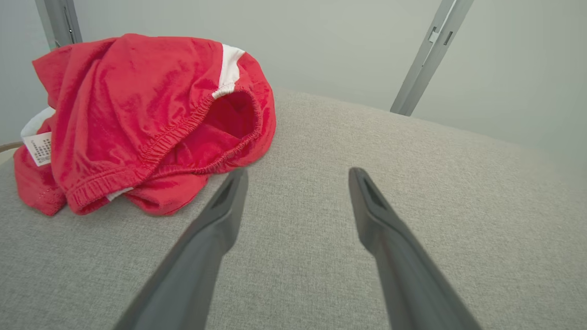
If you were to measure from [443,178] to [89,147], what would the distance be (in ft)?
1.28

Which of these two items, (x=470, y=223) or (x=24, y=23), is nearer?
(x=470, y=223)

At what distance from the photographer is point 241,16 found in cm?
67.0

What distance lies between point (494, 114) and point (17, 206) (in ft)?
3.55

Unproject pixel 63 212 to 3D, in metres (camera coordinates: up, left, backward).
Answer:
(-0.041, 0.196, -0.206)

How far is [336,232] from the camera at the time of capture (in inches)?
9.58

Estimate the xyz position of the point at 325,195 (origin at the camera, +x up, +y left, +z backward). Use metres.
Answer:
(-0.033, -0.034, -0.274)

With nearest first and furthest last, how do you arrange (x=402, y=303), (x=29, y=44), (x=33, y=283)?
(x=402, y=303)
(x=33, y=283)
(x=29, y=44)

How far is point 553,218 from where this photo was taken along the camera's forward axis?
32.6 cm

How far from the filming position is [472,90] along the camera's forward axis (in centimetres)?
75.8

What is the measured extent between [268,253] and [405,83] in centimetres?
72.5

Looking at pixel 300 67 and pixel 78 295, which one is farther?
pixel 300 67

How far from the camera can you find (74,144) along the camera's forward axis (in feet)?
0.60

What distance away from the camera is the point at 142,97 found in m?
0.23

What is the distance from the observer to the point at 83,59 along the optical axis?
221 mm

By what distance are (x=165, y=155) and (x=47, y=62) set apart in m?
0.14

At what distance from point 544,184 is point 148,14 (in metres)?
0.96

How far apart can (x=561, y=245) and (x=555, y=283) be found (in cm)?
7.1

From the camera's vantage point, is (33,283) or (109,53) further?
(109,53)

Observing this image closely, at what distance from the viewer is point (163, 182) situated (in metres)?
0.22

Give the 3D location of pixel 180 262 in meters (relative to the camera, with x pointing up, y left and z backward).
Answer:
(-0.025, 0.029, -0.063)

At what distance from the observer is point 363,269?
22.3 cm

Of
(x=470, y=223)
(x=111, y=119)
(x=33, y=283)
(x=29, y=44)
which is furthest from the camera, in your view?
(x=29, y=44)
